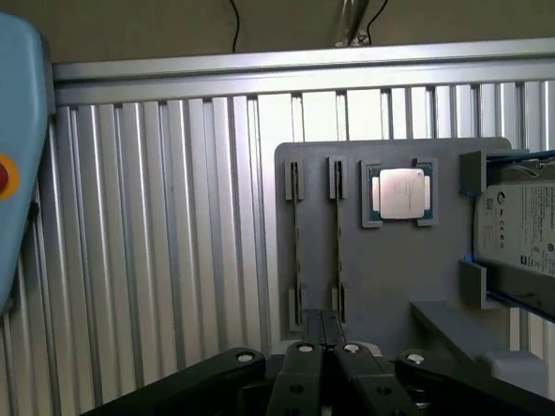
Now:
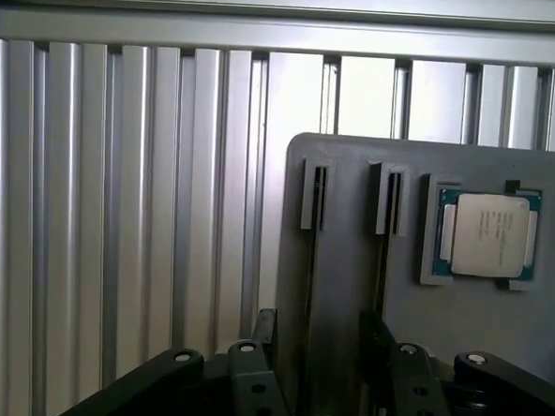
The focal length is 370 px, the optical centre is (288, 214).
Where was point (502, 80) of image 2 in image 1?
[404, 96]
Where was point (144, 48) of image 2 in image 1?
[180, 101]
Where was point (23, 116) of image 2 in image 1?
[110, 150]
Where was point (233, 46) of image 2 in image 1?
[235, 94]
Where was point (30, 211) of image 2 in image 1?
[119, 208]
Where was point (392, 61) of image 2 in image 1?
[333, 92]
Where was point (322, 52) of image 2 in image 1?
[290, 92]
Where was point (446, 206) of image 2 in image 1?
[373, 178]
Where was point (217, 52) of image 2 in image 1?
[225, 98]
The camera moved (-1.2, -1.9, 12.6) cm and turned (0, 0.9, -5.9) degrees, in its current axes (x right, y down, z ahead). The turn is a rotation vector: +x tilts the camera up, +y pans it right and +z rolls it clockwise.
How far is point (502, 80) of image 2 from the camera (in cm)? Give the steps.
Match in image 1: (404, 96)
Lens distortion: small
Corrected for the turn = (404, 96) rotated by (0, -0.9, 5.9) degrees = (409, 109)
Parallax in x = 409 - 502 = -93 px
Pixels from centre = 409 - 288 = 121 px
Depth = (focal length * move right - pixels from centre * move ahead) / parallax = (370 * (-1.2) - 121 * 12.6) / (-93) = (-444 - 1524.6) / (-93) = -1968.6 / (-93) = 21.2 cm
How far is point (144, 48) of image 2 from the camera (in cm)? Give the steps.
Match in image 1: (180, 101)
Lens distortion: small
Corrected for the turn = (180, 101) rotated by (0, -0.9, 5.9) degrees = (186, 90)
Parallax in x = 186 - 144 = 42 px
Pixels from centre = 186 - 288 = -102 px
Depth = (focal length * move right - pixels from centre * move ahead) / parallax = (370 * (-1.2) - (-102) * 12.6) / 42 = (-444 - (-1285.2)) / 42 = 841.2 / 42 = 20.0 cm
